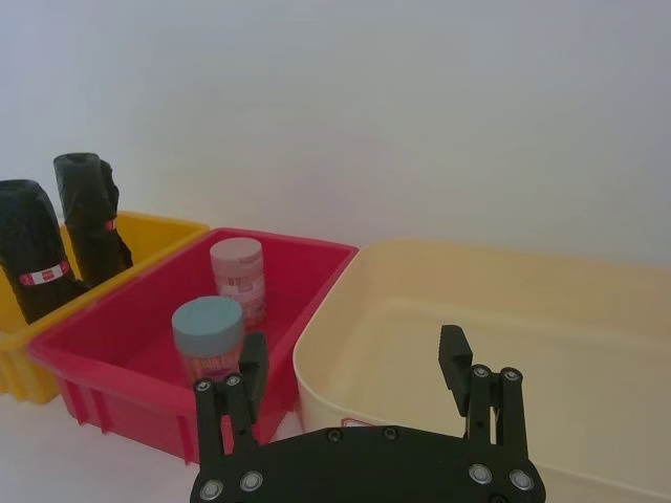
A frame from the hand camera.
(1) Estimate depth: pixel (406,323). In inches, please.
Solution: Roughly 16.9 inches
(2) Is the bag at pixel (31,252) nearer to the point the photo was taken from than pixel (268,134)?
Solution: Yes
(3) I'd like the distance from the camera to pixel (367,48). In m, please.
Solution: Roughly 0.441 metres
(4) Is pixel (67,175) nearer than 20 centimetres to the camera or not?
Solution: No
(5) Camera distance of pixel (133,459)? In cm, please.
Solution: Roughly 28.8 centimetres
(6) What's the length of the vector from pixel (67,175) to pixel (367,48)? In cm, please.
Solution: Roughly 32.8 centimetres
